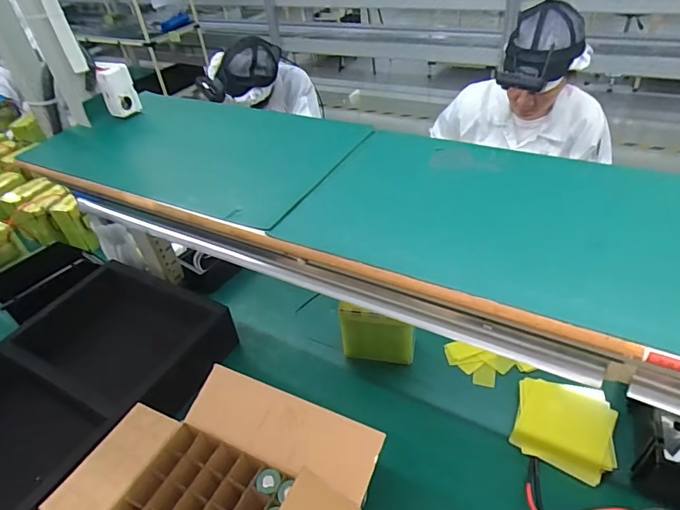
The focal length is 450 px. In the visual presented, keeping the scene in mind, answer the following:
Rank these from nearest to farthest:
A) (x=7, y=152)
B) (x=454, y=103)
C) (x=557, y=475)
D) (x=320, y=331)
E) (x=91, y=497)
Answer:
(x=91, y=497)
(x=557, y=475)
(x=320, y=331)
(x=454, y=103)
(x=7, y=152)

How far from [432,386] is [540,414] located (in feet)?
0.618

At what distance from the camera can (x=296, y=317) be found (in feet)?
3.305

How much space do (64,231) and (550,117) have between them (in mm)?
1334

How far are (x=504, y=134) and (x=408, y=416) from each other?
79.4 cm

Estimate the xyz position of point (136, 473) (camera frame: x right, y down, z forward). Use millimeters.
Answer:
(-283, 303, 632)

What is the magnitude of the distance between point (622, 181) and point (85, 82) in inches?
34.59

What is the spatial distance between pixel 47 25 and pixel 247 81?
590mm

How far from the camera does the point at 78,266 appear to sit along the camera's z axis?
1.081 metres

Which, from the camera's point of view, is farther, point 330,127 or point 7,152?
point 7,152

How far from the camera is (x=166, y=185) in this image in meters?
0.689

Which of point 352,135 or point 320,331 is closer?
point 352,135

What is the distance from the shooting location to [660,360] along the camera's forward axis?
1.198 ft

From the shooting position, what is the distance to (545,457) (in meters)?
0.722

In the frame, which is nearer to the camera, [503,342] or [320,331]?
[503,342]

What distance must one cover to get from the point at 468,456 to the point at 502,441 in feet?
0.206

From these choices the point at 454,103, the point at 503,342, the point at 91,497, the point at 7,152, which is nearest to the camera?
the point at 503,342

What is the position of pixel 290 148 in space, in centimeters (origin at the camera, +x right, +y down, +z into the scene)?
(-7.8, -16.7, 71.2)

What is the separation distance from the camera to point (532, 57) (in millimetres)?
956

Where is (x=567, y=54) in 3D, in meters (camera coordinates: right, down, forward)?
(0.476, -0.420, 0.952)

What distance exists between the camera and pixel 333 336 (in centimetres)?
97.0

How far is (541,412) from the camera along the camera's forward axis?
0.768 m

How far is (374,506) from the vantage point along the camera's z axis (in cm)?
68.4
